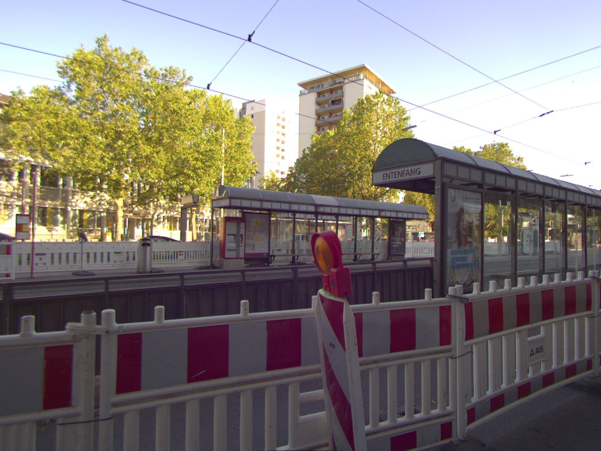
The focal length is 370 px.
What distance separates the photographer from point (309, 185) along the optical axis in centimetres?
5489

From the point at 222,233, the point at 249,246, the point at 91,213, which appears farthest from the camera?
the point at 91,213

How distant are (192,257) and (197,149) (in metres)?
25.6

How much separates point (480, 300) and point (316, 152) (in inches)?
1885

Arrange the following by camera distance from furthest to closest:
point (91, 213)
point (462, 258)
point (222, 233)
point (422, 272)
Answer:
point (91, 213) → point (222, 233) → point (462, 258) → point (422, 272)

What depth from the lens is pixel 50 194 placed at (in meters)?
36.1

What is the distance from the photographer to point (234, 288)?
32.1ft

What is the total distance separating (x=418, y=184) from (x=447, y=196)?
2.10 metres

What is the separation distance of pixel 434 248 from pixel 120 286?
8083 mm

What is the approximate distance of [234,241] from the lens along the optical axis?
1452cm

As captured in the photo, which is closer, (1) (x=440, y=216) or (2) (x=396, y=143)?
(1) (x=440, y=216)

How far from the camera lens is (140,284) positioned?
10.4 meters

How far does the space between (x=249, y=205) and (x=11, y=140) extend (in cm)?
2409

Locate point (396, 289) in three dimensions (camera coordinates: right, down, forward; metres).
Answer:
(1.51, 0.96, 5.76)

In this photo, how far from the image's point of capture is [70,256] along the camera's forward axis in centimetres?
1205

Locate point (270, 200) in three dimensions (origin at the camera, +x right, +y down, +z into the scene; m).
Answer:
(-1.14, -0.93, 14.33)

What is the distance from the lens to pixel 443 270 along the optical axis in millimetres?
6327

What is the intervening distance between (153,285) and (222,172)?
3025 centimetres

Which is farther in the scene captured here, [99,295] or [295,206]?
[295,206]

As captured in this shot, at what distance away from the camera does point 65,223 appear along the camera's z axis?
37229 millimetres

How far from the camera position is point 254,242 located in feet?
51.4

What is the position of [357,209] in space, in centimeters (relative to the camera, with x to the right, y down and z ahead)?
(267, -72, 1719)

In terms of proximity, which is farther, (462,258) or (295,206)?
(295,206)
